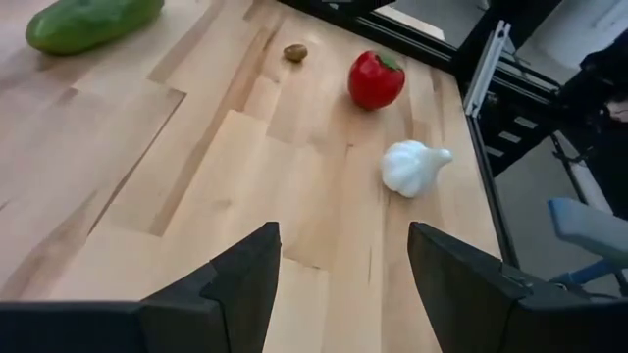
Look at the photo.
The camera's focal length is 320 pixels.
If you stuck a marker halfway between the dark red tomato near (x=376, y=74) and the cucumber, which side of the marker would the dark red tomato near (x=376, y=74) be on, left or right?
Right.

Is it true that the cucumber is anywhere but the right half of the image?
Yes.

